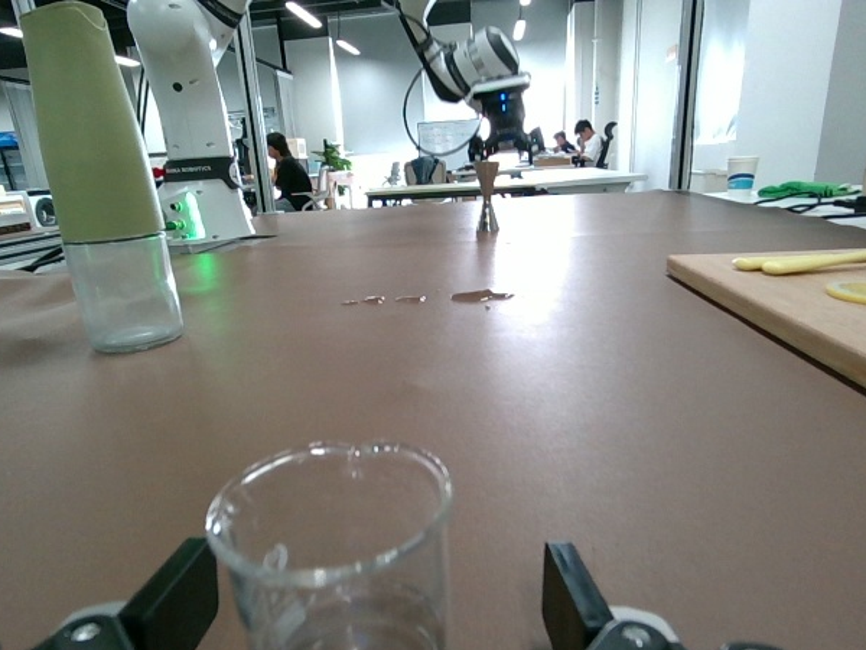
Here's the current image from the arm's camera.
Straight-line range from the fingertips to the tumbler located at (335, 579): 1.1 inches.
